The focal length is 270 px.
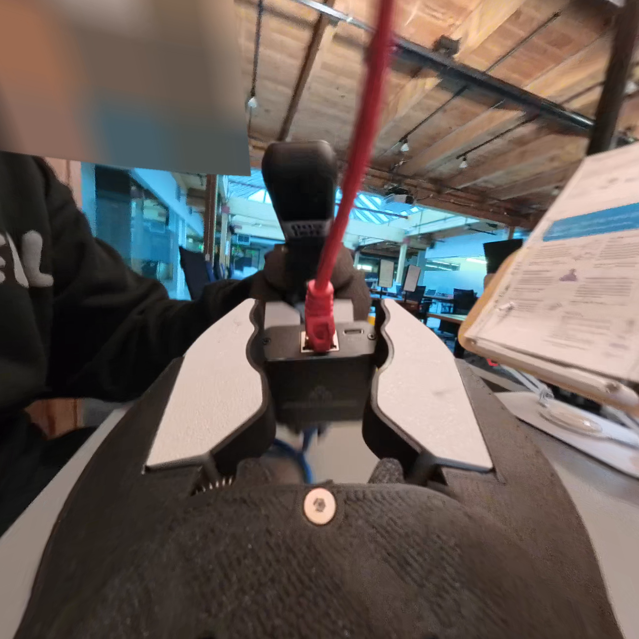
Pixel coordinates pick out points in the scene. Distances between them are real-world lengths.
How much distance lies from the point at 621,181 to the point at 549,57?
12.802 ft

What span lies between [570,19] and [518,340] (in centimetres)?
386.4

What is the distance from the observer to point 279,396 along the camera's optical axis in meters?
0.127

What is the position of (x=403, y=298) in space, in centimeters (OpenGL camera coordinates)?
(116.6, 29.7, -370.5)

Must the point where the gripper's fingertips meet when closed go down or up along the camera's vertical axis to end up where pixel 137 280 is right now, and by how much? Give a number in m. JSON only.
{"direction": "up", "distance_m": 0.047}

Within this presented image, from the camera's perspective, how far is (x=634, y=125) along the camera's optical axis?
3.383m

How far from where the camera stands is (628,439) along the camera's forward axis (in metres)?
0.388

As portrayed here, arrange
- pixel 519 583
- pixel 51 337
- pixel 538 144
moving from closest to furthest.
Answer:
pixel 519 583 < pixel 51 337 < pixel 538 144

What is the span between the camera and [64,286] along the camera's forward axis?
0.301 metres

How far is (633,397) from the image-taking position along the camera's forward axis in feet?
0.919

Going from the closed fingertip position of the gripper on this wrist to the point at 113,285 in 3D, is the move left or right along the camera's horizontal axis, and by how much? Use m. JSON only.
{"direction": "left", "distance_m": 0.258}

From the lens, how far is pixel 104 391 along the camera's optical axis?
327 millimetres

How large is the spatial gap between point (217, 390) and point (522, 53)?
14.383 feet

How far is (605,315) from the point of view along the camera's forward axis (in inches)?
13.60

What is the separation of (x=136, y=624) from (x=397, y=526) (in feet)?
0.135

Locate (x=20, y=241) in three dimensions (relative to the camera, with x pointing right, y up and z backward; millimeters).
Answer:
(-271, 71, -243)

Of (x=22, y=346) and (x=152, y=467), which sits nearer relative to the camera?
(x=152, y=467)

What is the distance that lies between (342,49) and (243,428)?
4.210m

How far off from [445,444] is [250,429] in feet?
0.158

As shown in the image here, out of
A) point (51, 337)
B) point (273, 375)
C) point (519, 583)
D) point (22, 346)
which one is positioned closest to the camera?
point (519, 583)

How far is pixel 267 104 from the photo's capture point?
405.9 cm

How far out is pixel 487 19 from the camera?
7.454ft

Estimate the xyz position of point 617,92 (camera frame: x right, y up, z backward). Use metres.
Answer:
(0.735, 0.560, -0.662)

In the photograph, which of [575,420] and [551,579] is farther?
[575,420]

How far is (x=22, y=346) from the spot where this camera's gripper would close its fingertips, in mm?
281

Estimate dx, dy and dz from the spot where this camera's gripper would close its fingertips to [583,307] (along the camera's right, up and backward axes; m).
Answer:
(0.367, 0.009, -0.227)

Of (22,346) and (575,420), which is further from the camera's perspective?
(575,420)
